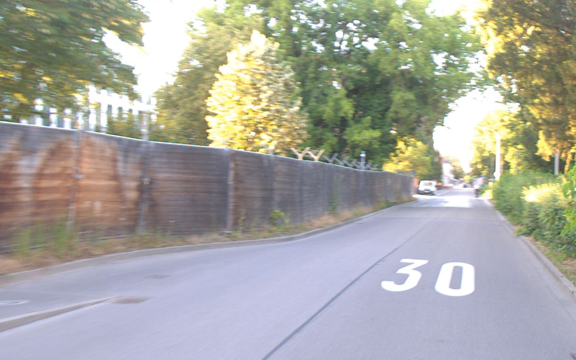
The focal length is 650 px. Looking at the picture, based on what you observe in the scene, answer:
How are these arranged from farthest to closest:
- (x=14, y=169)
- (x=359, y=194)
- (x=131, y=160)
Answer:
(x=359, y=194) → (x=131, y=160) → (x=14, y=169)

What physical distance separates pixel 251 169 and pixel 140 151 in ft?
12.3

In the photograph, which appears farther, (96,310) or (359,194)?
(359,194)

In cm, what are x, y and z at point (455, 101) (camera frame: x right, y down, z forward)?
(1053, -471, 4065)

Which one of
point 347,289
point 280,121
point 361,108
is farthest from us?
point 361,108

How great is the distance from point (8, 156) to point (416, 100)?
108 feet

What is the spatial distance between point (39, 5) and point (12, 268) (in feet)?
13.3

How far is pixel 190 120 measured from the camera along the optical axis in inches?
1154

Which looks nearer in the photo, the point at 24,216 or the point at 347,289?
the point at 347,289

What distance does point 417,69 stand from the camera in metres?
39.4

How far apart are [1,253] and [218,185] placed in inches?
254

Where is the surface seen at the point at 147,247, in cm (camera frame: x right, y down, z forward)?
(-307, 142, 1446)

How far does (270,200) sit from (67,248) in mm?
7317

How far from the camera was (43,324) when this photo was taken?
7.34 meters

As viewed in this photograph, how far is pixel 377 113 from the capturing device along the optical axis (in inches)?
1621

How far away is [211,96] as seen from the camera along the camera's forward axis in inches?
1236

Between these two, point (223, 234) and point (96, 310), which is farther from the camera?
point (223, 234)

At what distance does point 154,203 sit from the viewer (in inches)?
600

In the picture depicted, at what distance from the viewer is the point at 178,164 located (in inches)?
618

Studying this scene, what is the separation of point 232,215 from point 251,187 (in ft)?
4.09

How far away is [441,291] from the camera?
938 centimetres

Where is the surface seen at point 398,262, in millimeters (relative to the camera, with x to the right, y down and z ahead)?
(2146, 1520, 12537)

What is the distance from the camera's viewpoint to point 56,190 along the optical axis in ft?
39.9
